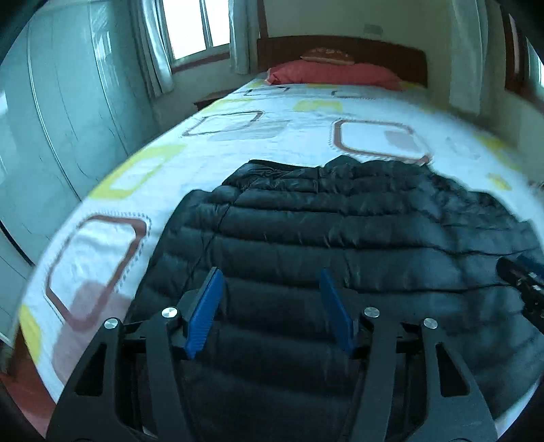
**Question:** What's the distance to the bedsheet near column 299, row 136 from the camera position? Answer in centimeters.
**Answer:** 46.0 cm

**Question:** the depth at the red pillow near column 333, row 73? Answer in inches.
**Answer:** 42.7 in

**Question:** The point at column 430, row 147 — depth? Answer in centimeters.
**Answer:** 40.6 cm

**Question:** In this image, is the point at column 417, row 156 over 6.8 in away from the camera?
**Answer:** yes

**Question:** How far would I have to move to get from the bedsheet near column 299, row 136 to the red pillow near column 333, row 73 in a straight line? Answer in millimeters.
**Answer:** 1043 mm

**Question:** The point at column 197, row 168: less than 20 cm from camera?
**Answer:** no

